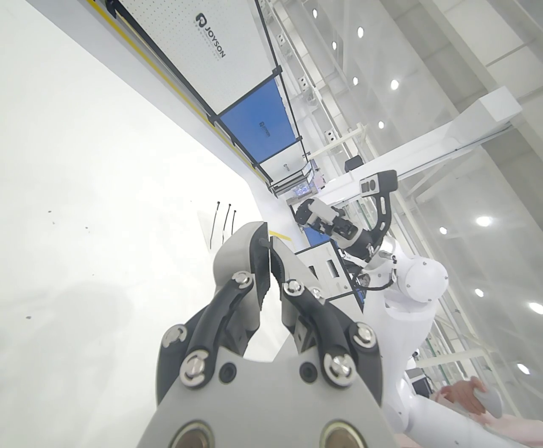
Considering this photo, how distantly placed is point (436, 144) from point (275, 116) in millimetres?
1975

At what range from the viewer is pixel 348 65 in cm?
368.6

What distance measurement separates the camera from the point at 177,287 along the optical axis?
0.27 metres

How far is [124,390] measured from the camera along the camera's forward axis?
0.572 ft

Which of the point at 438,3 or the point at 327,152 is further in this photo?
the point at 327,152

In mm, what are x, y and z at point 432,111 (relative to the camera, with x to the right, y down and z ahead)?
(2375, -1597, 2654)

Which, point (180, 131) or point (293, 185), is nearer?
point (180, 131)

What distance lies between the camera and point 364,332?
0.07m

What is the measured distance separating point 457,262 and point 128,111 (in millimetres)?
4827

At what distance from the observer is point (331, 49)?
12.773 feet

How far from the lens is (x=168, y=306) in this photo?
24.7 cm

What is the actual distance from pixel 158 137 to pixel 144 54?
192.8 centimetres

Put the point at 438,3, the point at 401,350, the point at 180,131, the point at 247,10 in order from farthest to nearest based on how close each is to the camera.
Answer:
the point at 438,3 > the point at 247,10 > the point at 180,131 > the point at 401,350

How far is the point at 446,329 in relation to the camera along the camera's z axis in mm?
3756

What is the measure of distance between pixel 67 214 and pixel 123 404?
183mm

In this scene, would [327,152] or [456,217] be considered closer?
[456,217]

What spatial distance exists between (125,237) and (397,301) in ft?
1.32

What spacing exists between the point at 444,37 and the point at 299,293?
3.88 metres

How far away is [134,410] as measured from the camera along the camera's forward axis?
6.94 inches

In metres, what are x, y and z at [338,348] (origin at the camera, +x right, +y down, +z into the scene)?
(0.025, 0.040, 0.062)

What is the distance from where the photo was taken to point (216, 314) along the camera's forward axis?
0.07m

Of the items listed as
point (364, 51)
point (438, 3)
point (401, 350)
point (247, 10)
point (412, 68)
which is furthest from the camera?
point (364, 51)

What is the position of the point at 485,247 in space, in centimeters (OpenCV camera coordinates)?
(328.6, 31.9, 279.7)
